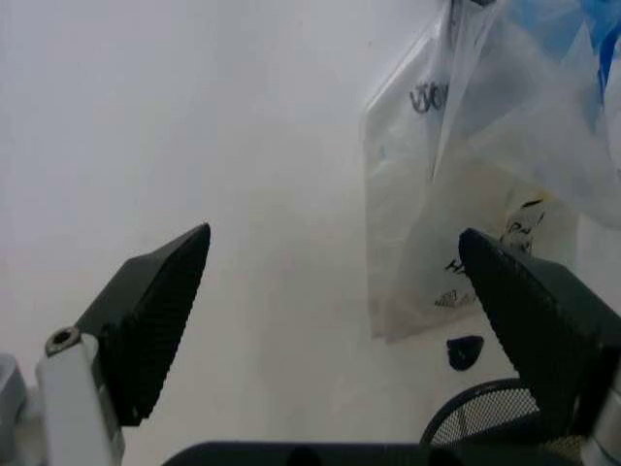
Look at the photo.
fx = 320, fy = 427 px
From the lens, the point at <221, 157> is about 0.407 m away.
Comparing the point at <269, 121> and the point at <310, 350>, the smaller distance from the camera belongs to the point at <269, 121>.
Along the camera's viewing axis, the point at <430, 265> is 0.462 m out.
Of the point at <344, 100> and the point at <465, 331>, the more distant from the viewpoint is the point at <465, 331>.
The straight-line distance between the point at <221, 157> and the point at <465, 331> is 0.424 m.
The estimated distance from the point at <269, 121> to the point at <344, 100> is 0.102 m.
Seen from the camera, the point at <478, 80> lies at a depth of 0.430 m.
